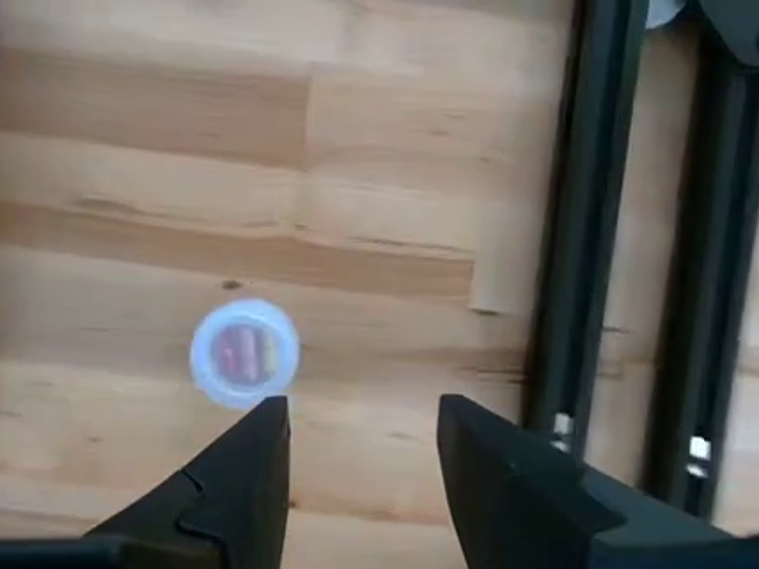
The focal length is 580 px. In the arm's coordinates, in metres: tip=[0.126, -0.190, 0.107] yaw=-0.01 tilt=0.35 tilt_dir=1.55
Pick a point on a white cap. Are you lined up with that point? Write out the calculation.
White cap: pixel (245, 339)
Where the gripper would land: (342, 363)
Error right in the image ≈ -0.038 m
Error up in the image ≈ 0.010 m
Image right, in the arm's axes = (cos(yaw), sin(yaw)) = (cos(-0.01), sin(-0.01)) = (1.000, -0.010)
Image up, in the arm's axes = (-sin(yaw), cos(yaw)) = (0.010, 1.000)
Move = error right * image right + error up * image up = -0.038 * (1.000, -0.010) + 0.010 * (0.010, 1.000) = (-0.038, 0.010) m
New position = tip + move = (0.126, -0.190) + (-0.038, 0.010) = (0.088, -0.180) m
Distance to move = sqrt((-0.038)^2 + 0.010^2) = 0.039 m
Lined up (within 0.02 m)? 0.039 >= 0.02, so no
